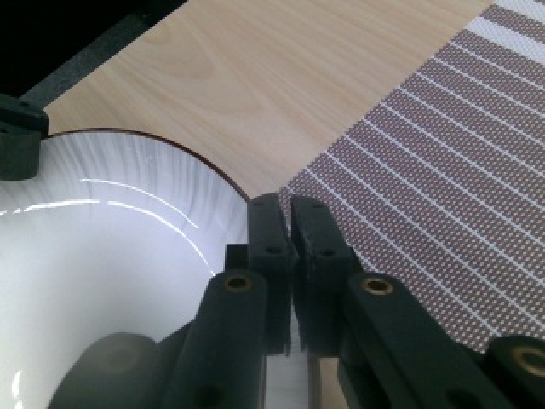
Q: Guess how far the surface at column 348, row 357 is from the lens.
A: ~7.5cm
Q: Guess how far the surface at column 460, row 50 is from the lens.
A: ~19.1cm
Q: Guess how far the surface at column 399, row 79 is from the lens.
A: ~19.0cm
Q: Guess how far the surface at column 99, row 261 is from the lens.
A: ~15.6cm
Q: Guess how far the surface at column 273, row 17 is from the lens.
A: ~22.8cm
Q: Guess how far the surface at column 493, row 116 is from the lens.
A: ~17.1cm
